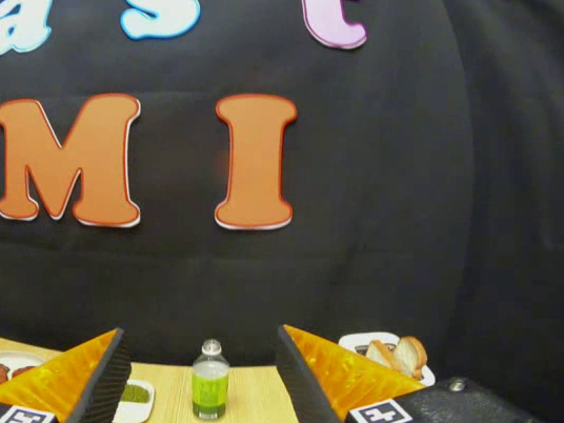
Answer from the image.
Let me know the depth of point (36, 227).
Depth: 60.5cm.

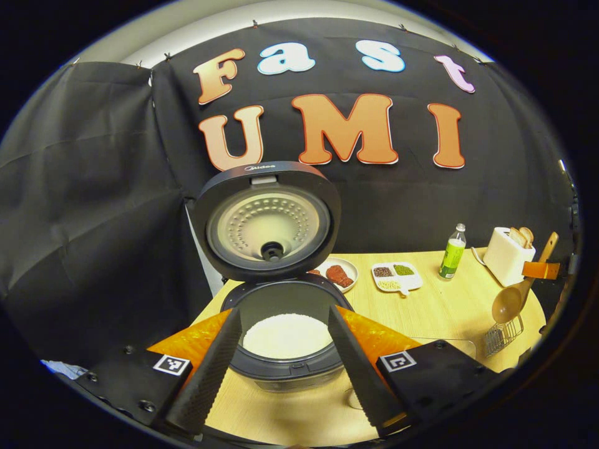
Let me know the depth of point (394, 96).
Depth: 50.1cm.

